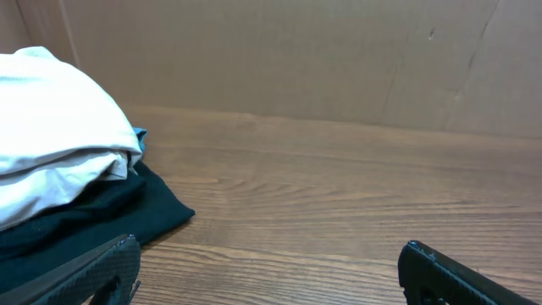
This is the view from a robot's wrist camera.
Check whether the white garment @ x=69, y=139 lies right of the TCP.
no
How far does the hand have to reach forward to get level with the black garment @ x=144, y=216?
approx. 159 millimetres
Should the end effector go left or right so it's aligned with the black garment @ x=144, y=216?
left
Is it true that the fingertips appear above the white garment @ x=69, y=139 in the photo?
no
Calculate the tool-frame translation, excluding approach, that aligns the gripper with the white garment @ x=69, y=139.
left 179 millimetres / down 23 millimetres
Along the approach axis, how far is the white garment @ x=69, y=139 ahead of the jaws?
approx. 150 millimetres
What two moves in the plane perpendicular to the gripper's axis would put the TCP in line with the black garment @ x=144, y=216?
left 134 millimetres / down 114 millimetres
